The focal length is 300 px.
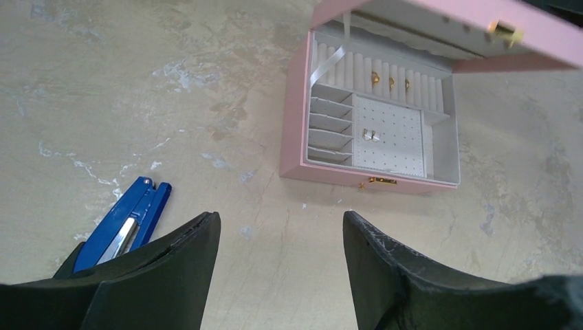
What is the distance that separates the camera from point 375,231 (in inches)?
4.39

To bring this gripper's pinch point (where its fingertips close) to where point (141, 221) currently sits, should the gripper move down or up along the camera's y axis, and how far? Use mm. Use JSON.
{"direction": "down", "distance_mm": 31}

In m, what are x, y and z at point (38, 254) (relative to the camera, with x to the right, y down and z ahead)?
(-0.256, 0.086, 0.290)

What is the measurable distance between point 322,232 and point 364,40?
259 mm

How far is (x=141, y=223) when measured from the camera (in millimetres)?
303

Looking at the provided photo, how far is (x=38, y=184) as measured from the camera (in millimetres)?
301

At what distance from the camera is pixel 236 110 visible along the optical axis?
15.34 inches

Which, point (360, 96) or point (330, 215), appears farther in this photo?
point (330, 215)

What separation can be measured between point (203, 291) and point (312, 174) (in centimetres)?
25.0

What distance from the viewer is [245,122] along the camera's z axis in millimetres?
391

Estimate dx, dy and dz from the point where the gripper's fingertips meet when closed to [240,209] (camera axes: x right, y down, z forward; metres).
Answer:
(-0.061, 0.027, 0.219)

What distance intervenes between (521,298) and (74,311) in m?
0.07

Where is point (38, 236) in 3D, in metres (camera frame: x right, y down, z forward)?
(-0.258, 0.069, 0.293)

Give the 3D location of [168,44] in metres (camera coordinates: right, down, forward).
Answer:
(-0.162, -0.158, 0.375)

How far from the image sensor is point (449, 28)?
32.4 cm

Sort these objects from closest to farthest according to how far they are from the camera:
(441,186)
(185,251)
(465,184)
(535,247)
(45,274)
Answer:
(185,251) < (45,274) < (441,186) < (465,184) < (535,247)

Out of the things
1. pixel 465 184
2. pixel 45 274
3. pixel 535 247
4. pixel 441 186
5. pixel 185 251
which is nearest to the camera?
pixel 185 251

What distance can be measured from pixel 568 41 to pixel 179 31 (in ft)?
1.40

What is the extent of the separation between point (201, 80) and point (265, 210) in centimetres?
18.8

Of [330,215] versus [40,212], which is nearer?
[40,212]

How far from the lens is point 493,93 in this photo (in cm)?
58.2

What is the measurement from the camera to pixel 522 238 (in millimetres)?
533

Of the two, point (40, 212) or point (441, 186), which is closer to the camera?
point (40, 212)

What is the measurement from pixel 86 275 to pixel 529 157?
0.73 m

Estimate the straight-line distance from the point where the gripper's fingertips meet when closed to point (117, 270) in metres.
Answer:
0.08

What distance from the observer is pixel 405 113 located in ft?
1.29

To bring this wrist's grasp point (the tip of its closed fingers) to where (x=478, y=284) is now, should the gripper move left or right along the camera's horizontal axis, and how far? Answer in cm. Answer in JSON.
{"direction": "right", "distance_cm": 4.3}
